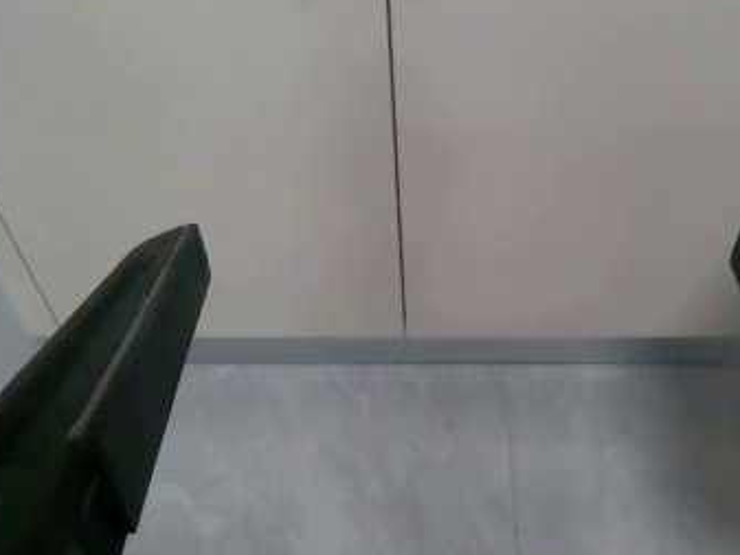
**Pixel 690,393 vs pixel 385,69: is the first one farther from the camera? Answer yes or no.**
Yes

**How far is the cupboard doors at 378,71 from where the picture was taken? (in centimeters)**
54.7 cm

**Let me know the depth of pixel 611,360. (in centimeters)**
86.6 cm

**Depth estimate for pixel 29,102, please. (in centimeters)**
58.3 cm

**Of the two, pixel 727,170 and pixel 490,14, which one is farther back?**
Pixel 727,170

